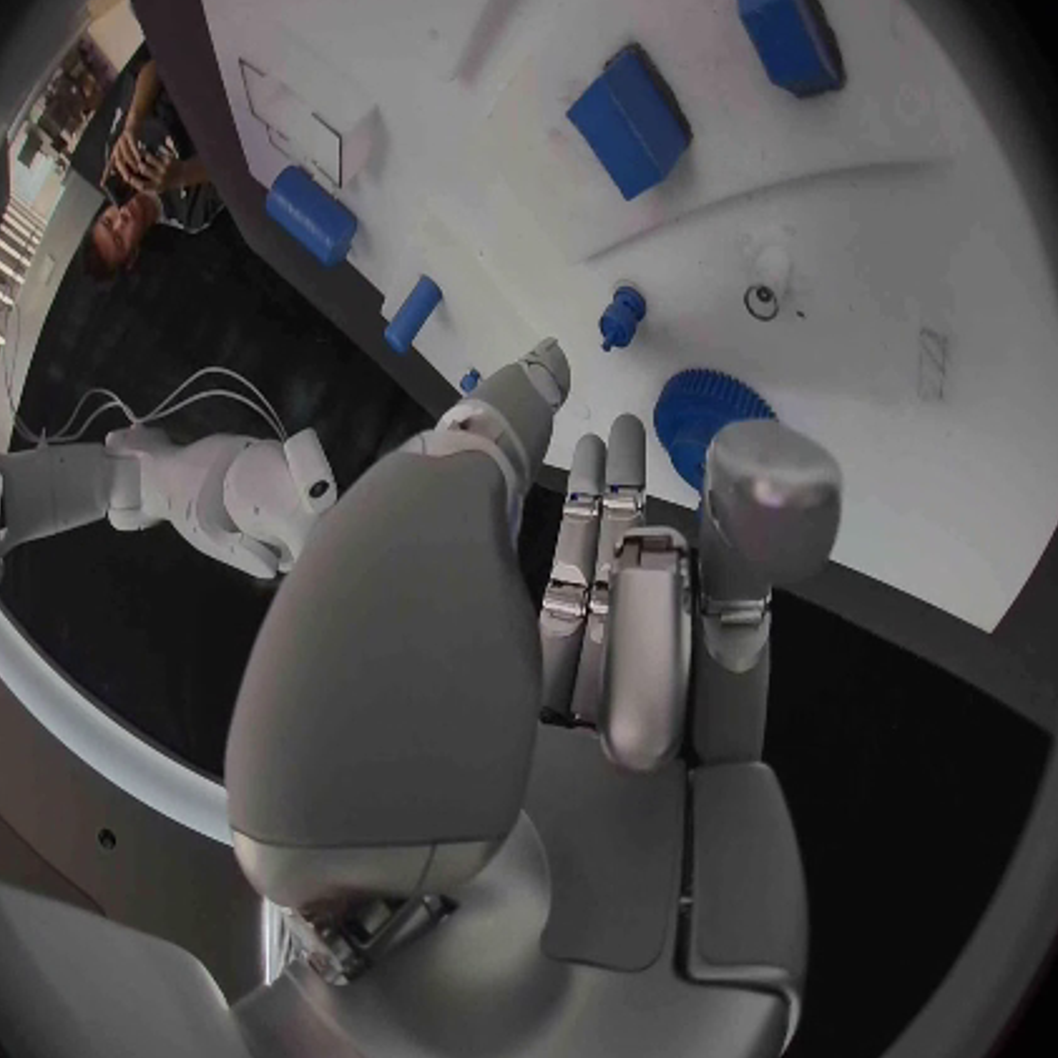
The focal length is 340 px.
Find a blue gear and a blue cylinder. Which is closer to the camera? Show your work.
Blue gear: at (697, 403), depth ≈ 10.9 cm
Blue cylinder: at (403, 327), depth ≈ 15.9 cm
Depths: 10.9 < 15.9
Closer to the camera: blue gear
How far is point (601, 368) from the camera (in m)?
0.152
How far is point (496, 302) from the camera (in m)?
0.157
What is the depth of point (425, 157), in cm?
10.4
